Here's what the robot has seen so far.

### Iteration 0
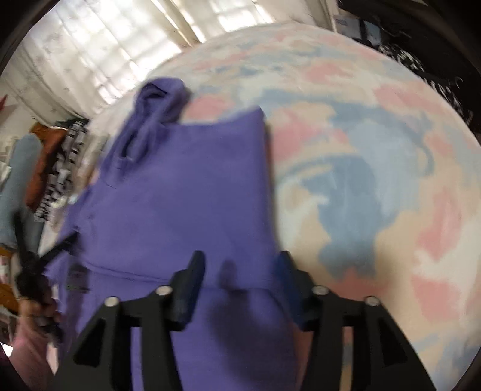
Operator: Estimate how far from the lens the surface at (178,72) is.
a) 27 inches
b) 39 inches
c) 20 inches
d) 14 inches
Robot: c
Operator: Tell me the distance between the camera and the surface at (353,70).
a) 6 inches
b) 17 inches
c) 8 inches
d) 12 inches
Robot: c
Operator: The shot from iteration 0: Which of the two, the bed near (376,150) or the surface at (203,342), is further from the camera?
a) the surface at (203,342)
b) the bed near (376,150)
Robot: b

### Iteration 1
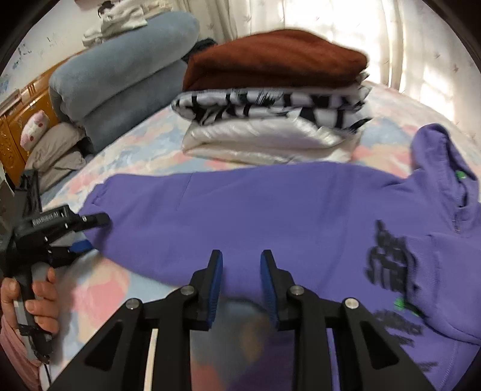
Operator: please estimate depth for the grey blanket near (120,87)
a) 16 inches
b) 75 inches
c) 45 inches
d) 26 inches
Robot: a
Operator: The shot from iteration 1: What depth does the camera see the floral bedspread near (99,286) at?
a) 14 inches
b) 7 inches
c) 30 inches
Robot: b
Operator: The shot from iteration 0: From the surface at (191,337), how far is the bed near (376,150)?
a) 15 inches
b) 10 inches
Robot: b
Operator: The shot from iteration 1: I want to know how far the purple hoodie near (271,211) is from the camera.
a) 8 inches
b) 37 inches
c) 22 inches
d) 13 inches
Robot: a
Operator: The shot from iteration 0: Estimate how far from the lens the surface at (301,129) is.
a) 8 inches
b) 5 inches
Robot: a
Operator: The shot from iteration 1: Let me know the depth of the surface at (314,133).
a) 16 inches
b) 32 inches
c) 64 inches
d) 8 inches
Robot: d
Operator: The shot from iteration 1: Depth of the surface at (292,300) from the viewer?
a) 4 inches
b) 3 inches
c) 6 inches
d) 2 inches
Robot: b
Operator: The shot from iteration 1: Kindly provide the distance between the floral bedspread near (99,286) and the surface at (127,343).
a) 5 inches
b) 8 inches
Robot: b
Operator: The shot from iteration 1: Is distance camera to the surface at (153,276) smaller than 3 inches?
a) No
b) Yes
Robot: a
